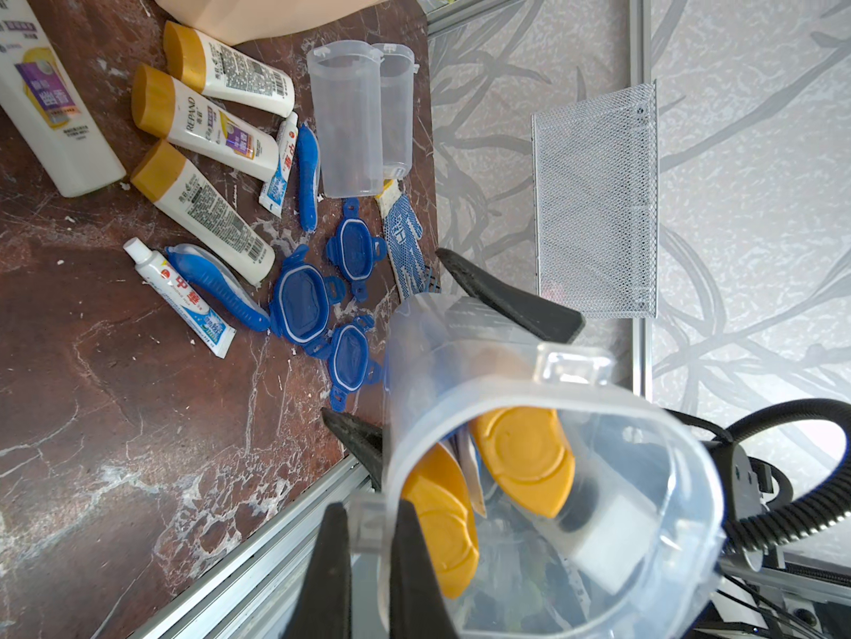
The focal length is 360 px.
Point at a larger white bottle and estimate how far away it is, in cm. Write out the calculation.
Pixel: (26, 93)
Endpoints: (0, 104), (60, 61)
Size in pixels = √((60 − 0)² + (104 − 61)²) = 74 px
Real size ≈ 3.8 cm
Distance from the camera = focal length × real size / size in pixels = 360 × 3.8 / 74 = 18.5 cm
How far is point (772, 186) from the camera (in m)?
0.581
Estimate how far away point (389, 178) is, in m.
0.529
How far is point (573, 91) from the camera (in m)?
0.700
